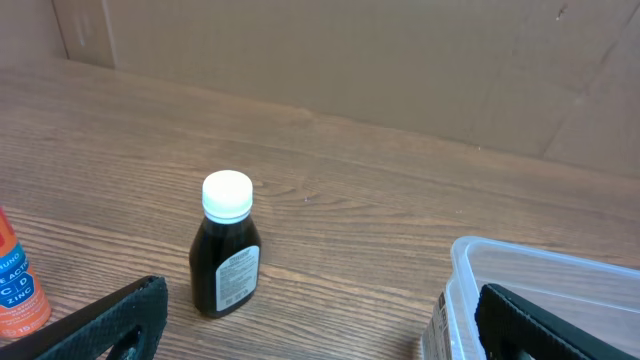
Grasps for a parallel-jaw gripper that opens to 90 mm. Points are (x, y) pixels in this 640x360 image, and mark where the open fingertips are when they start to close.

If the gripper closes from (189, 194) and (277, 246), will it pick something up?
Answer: Yes

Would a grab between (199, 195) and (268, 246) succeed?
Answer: Yes

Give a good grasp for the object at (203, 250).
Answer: [[176, 255], [268, 197]]

